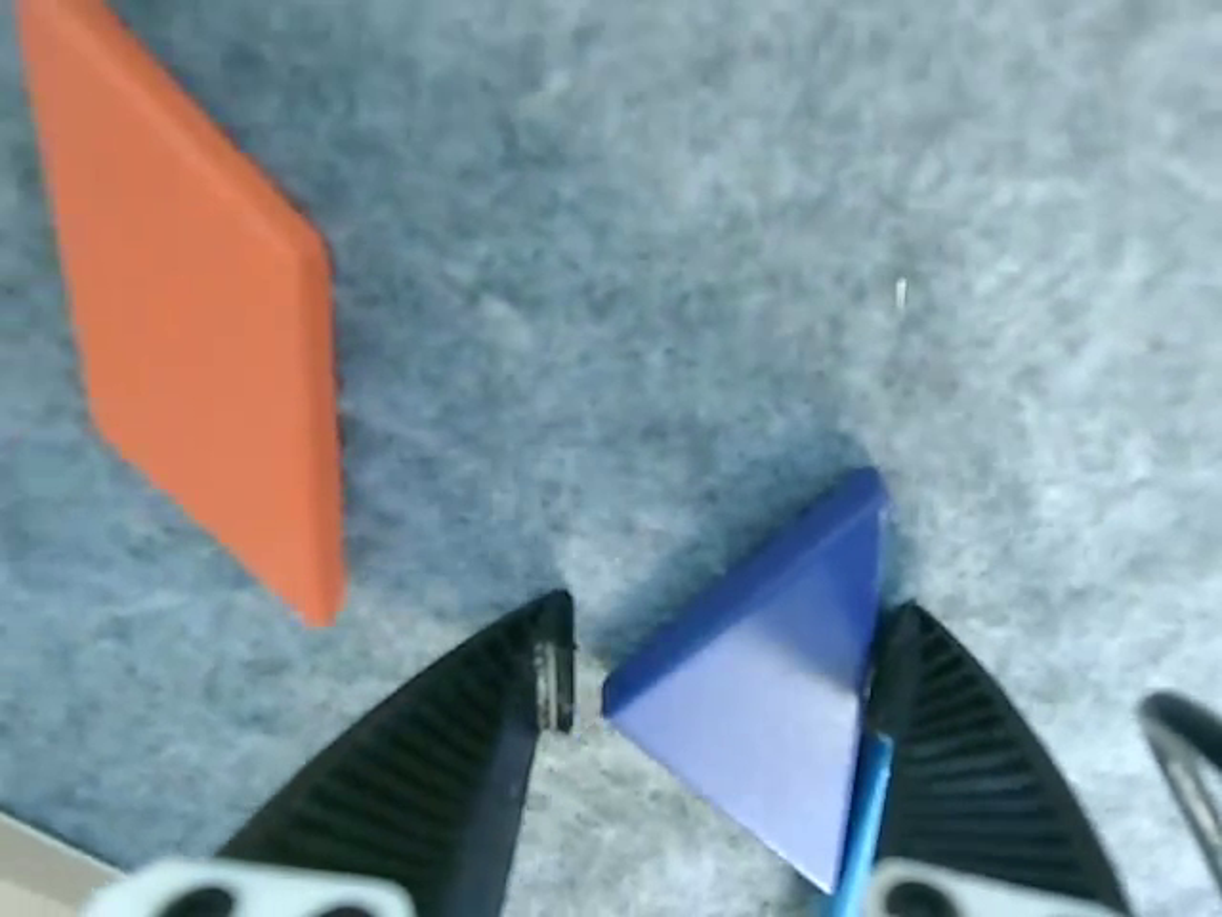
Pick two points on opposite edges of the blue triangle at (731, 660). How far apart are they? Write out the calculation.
Physical size: about 2.9 cm
Edge pixels: (640, 647), (865, 681)
Size in pixels = sqrt((865 - 640)^2 + (681 - 647)^2) = 228 px
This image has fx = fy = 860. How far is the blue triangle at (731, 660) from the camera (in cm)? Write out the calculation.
Distance from the camera = focal length * physical size / size in pixels = 860 * 2.9 / 228 = 10.9 cm
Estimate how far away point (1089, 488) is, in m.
0.109
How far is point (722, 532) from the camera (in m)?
0.113
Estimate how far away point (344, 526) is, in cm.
11.3
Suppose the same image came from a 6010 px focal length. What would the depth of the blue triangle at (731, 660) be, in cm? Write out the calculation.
Distance from the camera = focal length * physical size / size in pixels = 6010 * 2.9 / 228 = 76.4 cm
